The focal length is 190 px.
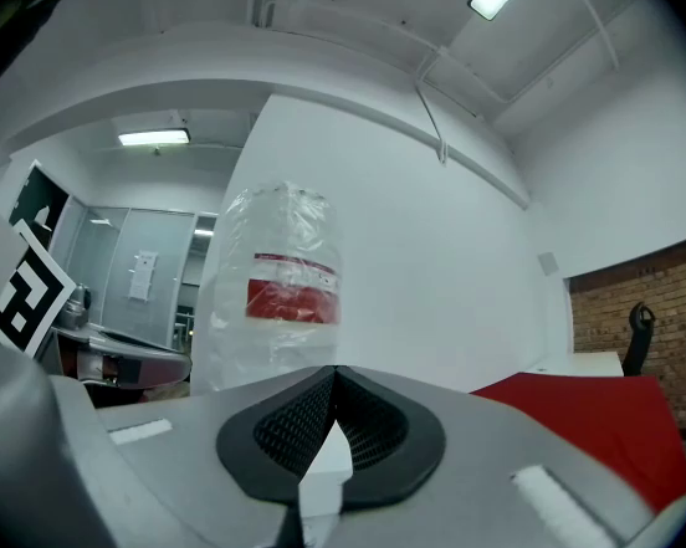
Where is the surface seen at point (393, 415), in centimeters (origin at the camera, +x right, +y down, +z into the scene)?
(2.0, 5.6, 6.3)

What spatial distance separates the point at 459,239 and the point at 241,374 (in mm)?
978

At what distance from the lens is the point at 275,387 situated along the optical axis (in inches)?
3.03

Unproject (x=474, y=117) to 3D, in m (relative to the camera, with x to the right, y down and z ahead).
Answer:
(1.338, -1.568, 1.330)

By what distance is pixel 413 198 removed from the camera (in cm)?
77.9

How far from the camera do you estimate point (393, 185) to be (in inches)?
29.76

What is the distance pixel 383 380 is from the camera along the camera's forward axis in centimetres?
8.8

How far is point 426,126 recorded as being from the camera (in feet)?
3.01

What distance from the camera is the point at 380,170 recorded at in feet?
2.47

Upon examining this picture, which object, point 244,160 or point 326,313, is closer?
point 326,313

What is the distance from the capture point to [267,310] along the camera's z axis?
248 mm

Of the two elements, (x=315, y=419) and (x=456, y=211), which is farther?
(x=456, y=211)

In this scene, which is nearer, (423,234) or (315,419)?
(315,419)

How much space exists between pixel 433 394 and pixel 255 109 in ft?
4.25

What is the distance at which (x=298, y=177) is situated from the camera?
2.021ft

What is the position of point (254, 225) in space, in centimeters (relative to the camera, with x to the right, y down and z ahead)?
(-14.5, -7.9, 28.4)

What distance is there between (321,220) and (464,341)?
0.77 metres

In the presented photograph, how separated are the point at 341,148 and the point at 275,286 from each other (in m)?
0.73

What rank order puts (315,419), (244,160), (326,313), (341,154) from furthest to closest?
(341,154)
(244,160)
(326,313)
(315,419)

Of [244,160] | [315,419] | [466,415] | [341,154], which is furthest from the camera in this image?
[341,154]

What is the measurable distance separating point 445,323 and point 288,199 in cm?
71.0

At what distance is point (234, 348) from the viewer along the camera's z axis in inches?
9.46

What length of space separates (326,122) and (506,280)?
4.259ft
